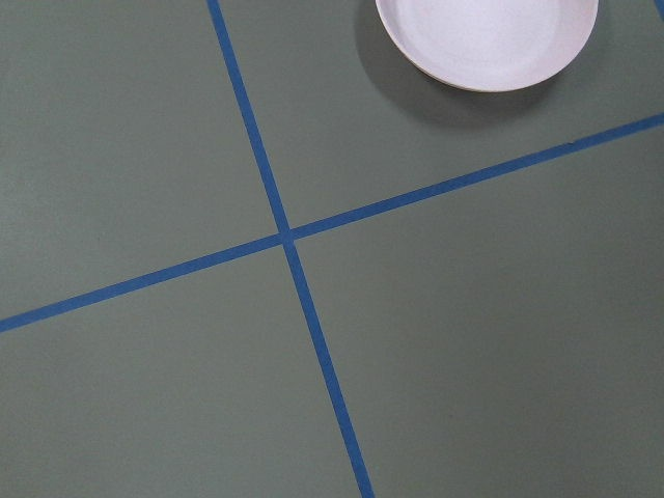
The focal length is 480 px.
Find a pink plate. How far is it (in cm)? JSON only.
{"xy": [480, 46], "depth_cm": 44.0}
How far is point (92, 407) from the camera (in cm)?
39.4
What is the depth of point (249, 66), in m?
0.437
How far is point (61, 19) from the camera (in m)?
0.440
